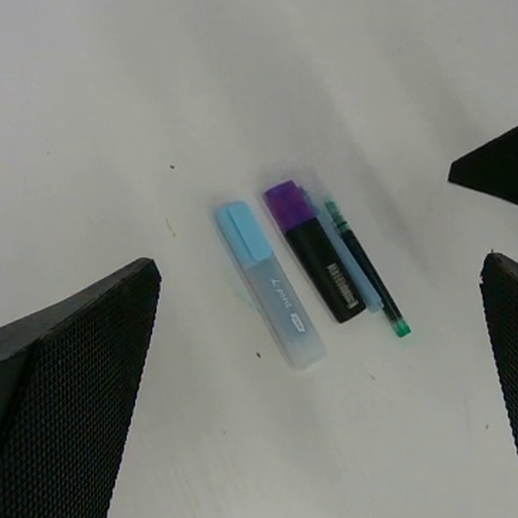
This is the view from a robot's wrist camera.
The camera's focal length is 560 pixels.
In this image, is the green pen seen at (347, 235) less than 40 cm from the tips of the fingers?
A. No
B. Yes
B.
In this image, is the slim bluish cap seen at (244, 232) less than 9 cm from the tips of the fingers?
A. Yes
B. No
B.
